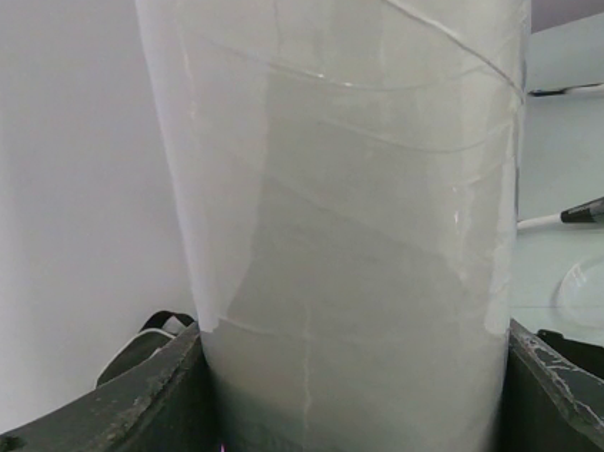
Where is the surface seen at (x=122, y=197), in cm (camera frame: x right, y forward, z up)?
(-20.6, 74.7, 3.2)

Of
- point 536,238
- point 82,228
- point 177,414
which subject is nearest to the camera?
point 177,414

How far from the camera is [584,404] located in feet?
0.281

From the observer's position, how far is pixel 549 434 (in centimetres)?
9.4

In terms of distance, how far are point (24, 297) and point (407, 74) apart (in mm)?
678

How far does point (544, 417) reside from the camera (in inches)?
3.77

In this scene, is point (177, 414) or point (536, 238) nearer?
point (177, 414)

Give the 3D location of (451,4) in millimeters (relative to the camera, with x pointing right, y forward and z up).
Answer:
(19, 78, 28)

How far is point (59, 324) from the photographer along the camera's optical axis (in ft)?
2.288

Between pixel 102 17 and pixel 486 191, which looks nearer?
pixel 486 191

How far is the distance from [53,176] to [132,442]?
0.672m

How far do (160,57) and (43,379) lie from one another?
2.202ft

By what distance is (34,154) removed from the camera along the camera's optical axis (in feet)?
2.275

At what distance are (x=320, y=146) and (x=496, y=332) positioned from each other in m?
0.048

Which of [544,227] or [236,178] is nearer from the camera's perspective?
[236,178]

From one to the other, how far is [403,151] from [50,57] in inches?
27.86

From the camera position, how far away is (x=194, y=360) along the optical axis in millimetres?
113

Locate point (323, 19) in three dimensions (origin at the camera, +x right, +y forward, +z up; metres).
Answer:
(0.003, 0.077, 0.025)

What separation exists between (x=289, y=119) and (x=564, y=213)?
1.359 feet

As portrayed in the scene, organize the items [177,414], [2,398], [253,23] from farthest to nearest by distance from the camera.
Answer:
[2,398]
[177,414]
[253,23]

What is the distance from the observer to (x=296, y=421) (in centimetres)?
10.1

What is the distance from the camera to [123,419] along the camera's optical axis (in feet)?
0.282

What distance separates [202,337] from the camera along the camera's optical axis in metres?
0.112
